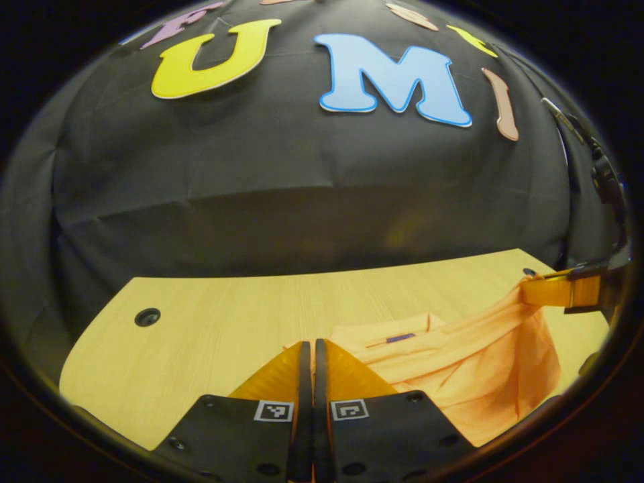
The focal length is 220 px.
Between the table near (204, 335) and the spot at (152, 351), the distance is 97 mm.
The distance between the camera and the spot at (400, 385) comes out to 161 mm.
The table near (204, 335) is at a depth of 259 mm.
Between the spot at (218, 227) and the spot at (152, 351), the more distant from the lens is the spot at (218, 227).
The distance from the spot at (284, 343) to the spot at (400, 385) is 162 mm.
For the spot at (215, 368) versus the spot at (284, 343), closer to the camera is the spot at (215, 368).
